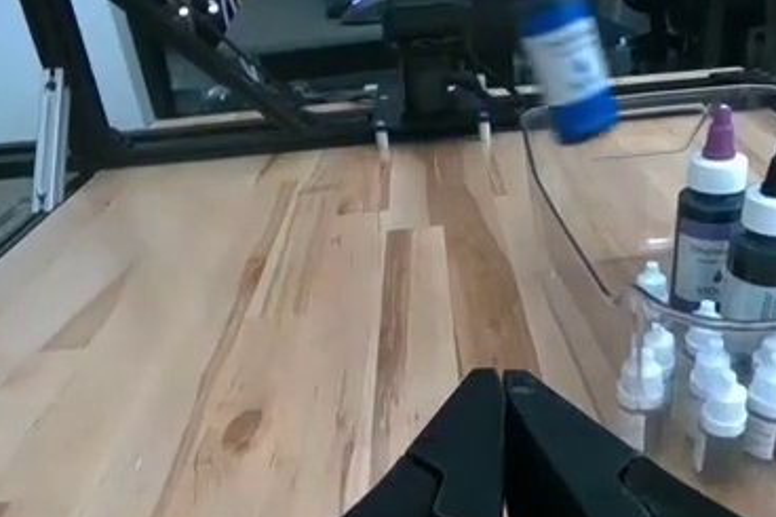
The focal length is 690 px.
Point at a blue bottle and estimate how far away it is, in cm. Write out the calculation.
Position in the image: (559, 32)
Opposite edges: (518, 29), (588, 4)
Span in the image = sqrt((588 - 518)^2 + (29 - 4)^2) = 74 px
Physical span ≈ 3.6 cm
Distance from the camera = focal length * physical span / span in the image = 690 * 3.6 / 74 = 33.6 cm
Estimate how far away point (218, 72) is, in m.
0.721
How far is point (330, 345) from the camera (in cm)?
40.2
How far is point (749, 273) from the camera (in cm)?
30.0
